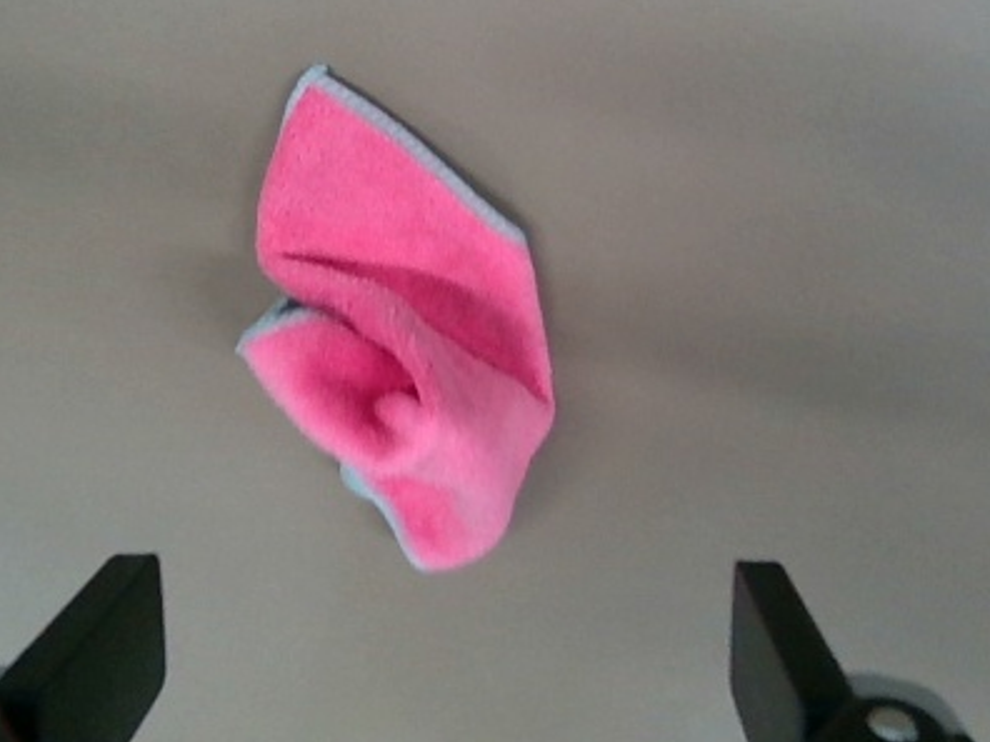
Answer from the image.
**Question:** In the real world, how wide is the towel? Round it.
**Answer:** about 10 centimeters

**Question:** How long is the towel in reality? Round it.
**Answer:** about 15 centimeters

